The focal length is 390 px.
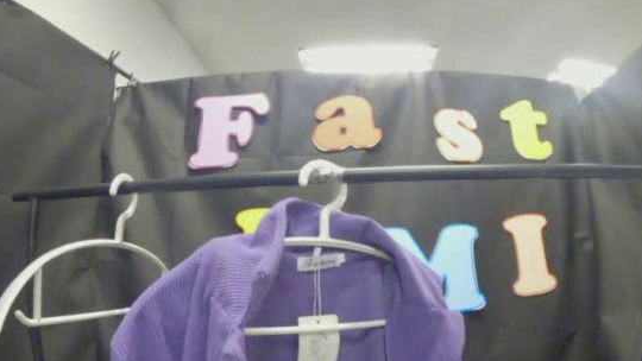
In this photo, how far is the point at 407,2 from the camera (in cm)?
286.8

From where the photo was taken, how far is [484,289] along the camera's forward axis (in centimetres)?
110.1

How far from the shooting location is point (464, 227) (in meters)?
1.20

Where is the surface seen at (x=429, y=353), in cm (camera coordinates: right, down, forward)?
(12.8, 22.5, 38.5)

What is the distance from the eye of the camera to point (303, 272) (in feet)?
1.24

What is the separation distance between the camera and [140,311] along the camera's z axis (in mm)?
273

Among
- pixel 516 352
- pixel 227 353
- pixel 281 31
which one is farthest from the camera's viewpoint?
pixel 281 31

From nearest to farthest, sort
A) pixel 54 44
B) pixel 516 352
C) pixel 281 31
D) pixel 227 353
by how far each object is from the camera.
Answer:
1. pixel 227 353
2. pixel 516 352
3. pixel 54 44
4. pixel 281 31

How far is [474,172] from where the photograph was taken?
0.41 m

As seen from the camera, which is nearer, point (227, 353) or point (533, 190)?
point (227, 353)

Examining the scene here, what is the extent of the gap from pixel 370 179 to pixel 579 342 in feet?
4.04

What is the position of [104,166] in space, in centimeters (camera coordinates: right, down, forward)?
(-86.1, -8.1, 133.4)

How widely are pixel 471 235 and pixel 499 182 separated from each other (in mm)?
267

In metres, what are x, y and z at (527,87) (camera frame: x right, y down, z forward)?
(0.911, -0.494, 1.469)

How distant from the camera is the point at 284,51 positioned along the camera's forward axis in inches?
144.99

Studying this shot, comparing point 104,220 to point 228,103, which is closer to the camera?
point 104,220

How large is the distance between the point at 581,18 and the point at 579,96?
210.9cm

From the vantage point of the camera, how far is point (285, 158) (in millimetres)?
1364

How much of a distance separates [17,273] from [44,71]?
84.3 cm

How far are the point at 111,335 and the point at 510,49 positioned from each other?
406.6cm

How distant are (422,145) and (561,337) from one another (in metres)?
0.95

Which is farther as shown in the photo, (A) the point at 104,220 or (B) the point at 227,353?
(A) the point at 104,220

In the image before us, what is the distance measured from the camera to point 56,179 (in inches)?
42.73
